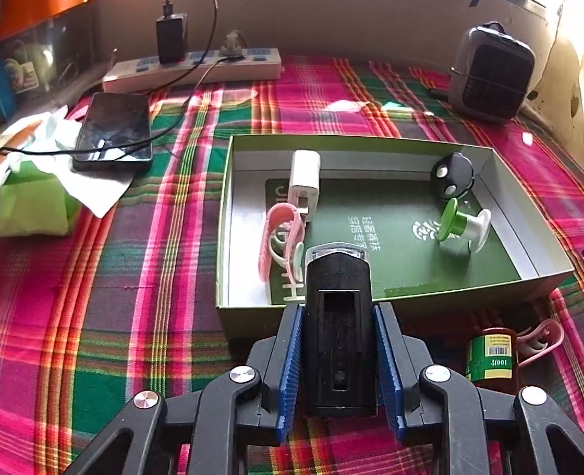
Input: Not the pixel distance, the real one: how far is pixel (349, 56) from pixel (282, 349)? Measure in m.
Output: A string stretched from pixel (349, 56) to pixel (282, 349) would measure 0.56 metres.
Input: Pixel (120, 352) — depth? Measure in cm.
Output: The range from the camera to pixel (120, 352) is 16 centimetres.
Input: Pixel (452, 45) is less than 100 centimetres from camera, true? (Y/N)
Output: Y
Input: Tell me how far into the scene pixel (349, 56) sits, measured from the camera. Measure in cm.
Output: The estimated depth of pixel (349, 56) from the camera is 51 centimetres.
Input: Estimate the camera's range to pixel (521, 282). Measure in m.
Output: Along the camera's viewing axis, pixel (521, 282) is 0.16 metres out.
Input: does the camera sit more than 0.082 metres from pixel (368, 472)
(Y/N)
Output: Y
